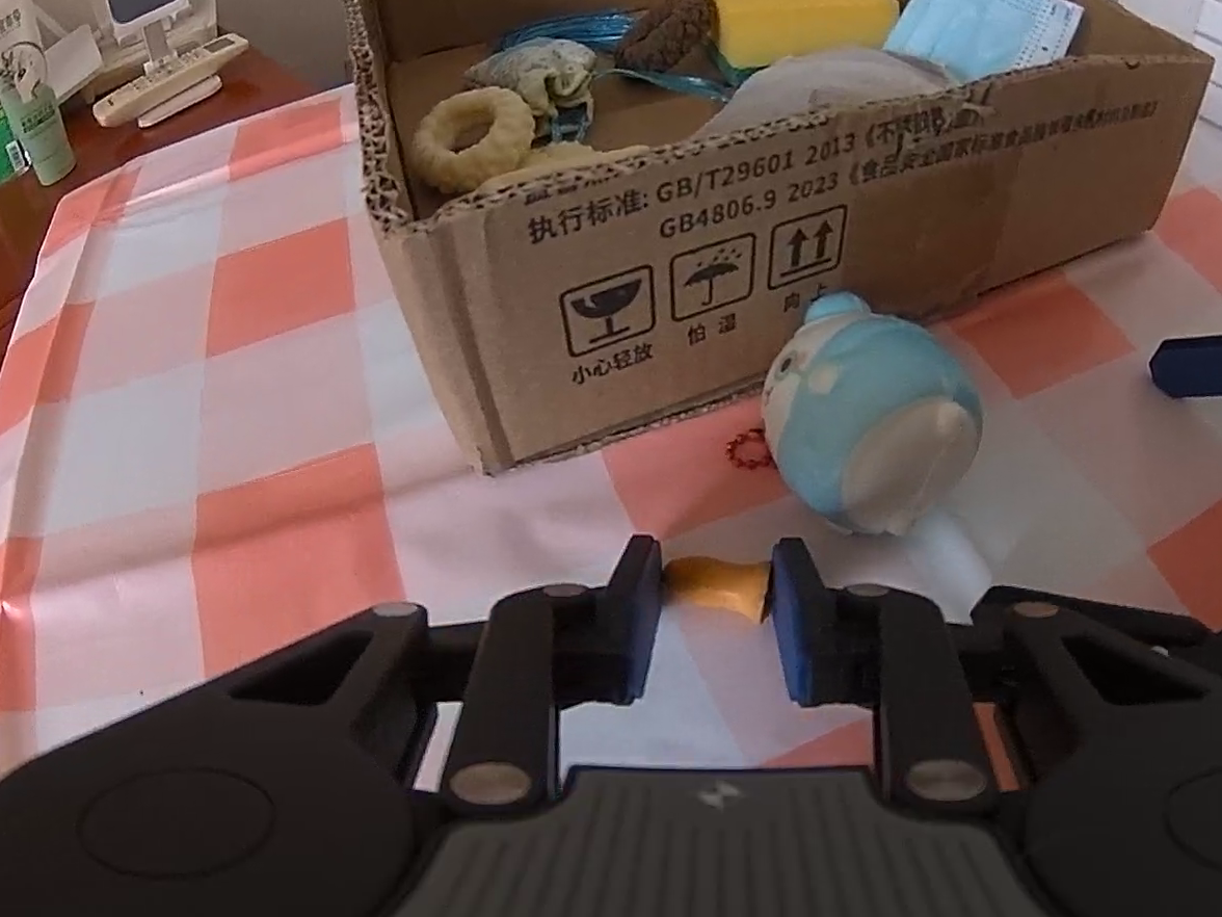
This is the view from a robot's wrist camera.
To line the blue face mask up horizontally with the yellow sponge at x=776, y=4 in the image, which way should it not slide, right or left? Right.
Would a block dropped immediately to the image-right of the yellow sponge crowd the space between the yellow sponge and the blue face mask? Yes.
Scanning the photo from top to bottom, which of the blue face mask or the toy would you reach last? The toy.
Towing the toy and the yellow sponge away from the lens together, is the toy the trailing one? Yes.
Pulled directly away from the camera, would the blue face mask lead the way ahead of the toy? Yes.
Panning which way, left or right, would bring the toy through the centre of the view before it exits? Right.
